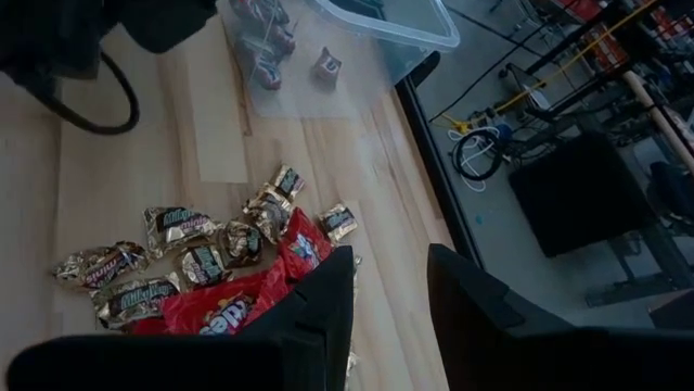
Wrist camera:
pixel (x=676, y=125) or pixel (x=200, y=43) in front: pixel (x=200, y=43)
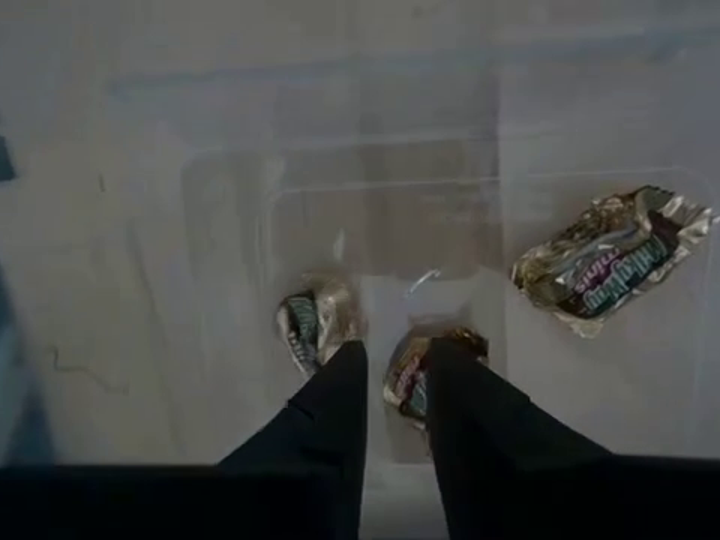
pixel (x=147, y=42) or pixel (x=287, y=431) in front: pixel (x=287, y=431)
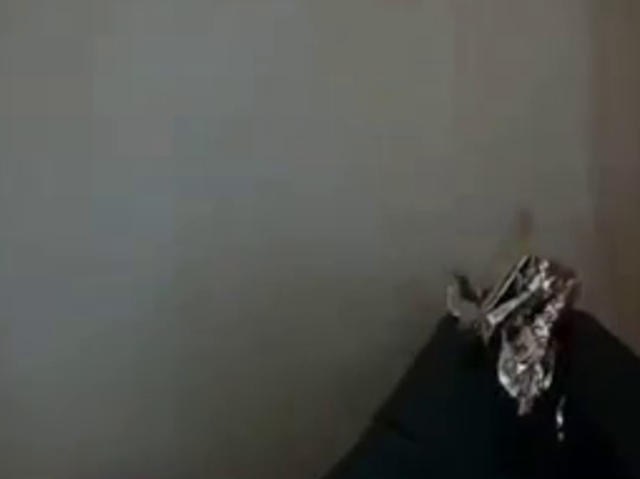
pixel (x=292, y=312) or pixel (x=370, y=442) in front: pixel (x=370, y=442)
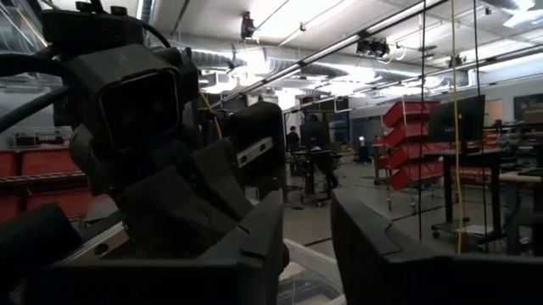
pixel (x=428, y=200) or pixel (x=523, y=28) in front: pixel (x=428, y=200)
